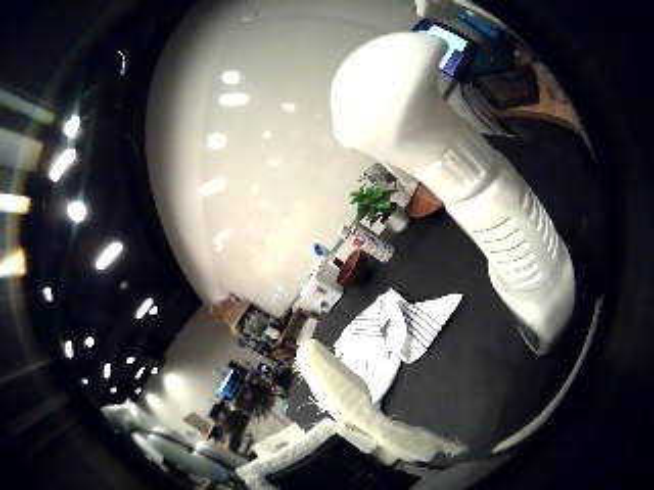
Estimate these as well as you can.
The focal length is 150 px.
- What depth would a depth sensor at the camera report for the spot at (266, 250)?
- 1.32 meters.
- How far from the camera would you say the spot at (240, 268) is?
- 1.71 meters.
- camera to the spot at (291, 227) distance pls
- 1.07 meters.
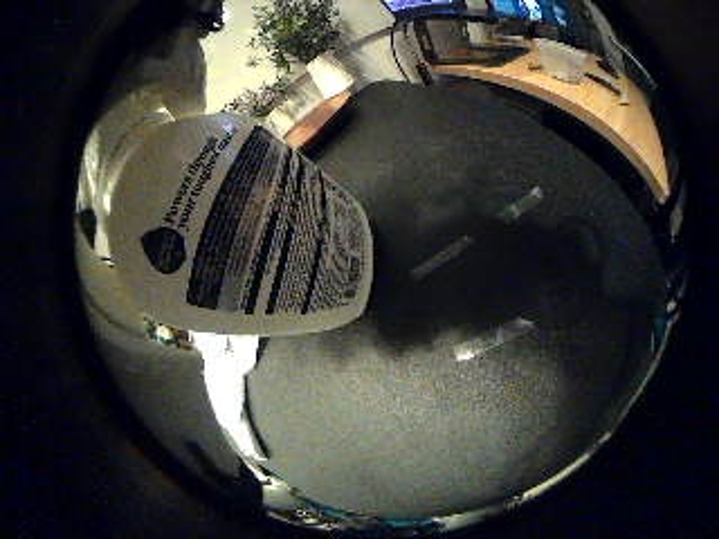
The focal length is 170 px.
- What depth would a depth sensor at the camera report for the spot at (439, 95)?
- 0.22 meters.
- How far from the camera would you say the spot at (463, 203) is?
- 0.12 meters.
- camera to the spot at (275, 124) distance pls
- 0.41 meters.
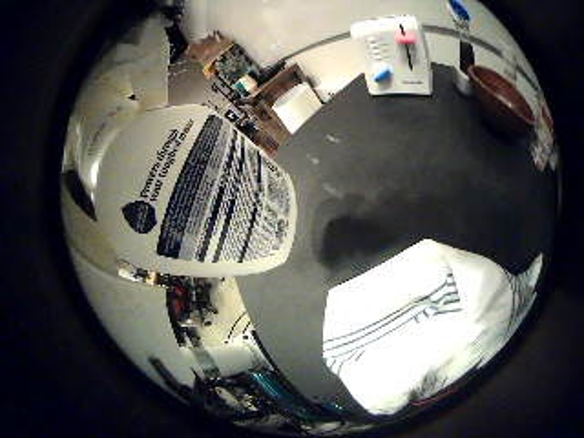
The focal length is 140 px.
- What depth would a depth sensor at the camera report for the spot at (221, 79)?
- 1.60 meters.
- How far from the camera would you say the spot at (406, 152) is?
- 0.20 meters.
- camera to the spot at (292, 302) distance pls
- 0.17 meters.
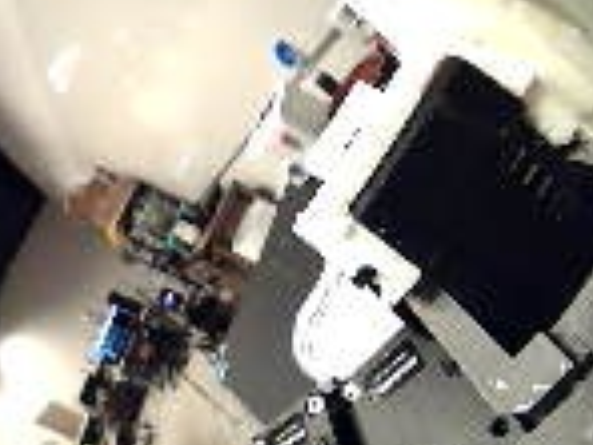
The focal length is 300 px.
- What depth would a depth sensor at the camera report for the spot at (82, 382)?
- 4.29 meters.
- How far from the camera would you say the spot at (78, 286) is?
- 4.87 meters.
- camera to the spot at (50, 398) distance pls
- 3.93 meters.
